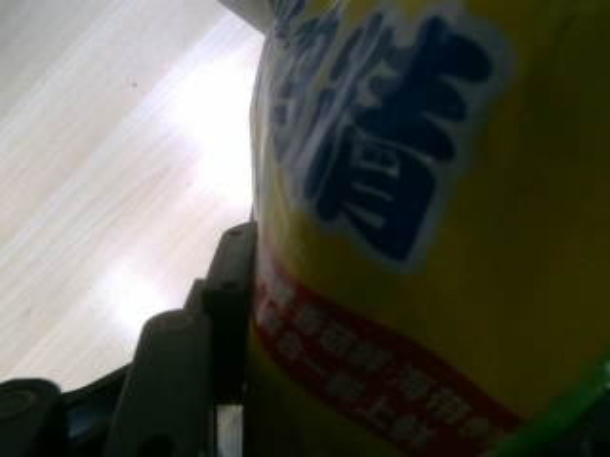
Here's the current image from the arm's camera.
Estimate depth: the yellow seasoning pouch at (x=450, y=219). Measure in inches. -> 2.0 inches
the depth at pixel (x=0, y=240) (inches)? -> 9.0 inches
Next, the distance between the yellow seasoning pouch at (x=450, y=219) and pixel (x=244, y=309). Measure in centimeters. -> 4.8 centimeters
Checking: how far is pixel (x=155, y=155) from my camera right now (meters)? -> 0.281 meters
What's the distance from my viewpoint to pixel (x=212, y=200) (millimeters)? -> 395 millimeters
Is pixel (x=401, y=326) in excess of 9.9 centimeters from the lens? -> No
